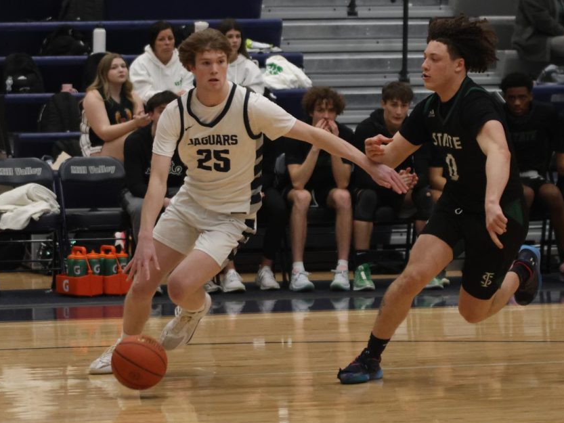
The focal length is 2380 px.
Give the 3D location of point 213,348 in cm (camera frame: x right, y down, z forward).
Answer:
(-39, 78, 1354)

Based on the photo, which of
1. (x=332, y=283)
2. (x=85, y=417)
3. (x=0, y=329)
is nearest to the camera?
(x=85, y=417)

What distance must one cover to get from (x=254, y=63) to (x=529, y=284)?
295 inches

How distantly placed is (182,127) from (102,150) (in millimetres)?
7722

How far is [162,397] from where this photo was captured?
36.1 feet

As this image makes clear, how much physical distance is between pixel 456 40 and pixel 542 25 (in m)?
10.9

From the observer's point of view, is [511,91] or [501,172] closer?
[501,172]

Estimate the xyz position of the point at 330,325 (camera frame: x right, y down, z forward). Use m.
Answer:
(0.31, 0.71, 14.91)

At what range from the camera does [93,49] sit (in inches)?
886

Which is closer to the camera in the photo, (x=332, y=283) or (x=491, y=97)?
(x=491, y=97)

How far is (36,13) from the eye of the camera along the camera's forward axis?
2366 centimetres

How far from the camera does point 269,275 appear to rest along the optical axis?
58.4 feet

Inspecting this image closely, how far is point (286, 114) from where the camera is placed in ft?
37.4

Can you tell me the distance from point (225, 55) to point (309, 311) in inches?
192

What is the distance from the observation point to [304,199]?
58.9 ft

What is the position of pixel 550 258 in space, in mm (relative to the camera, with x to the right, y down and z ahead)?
(2199, 389, 19472)

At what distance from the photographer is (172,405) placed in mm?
10701

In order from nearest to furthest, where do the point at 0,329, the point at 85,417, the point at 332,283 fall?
the point at 85,417, the point at 0,329, the point at 332,283

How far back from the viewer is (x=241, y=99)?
11.5 m

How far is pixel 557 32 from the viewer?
2194 cm

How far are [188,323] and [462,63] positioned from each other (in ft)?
6.82

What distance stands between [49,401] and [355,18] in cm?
1463

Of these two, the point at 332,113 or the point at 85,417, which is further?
the point at 332,113
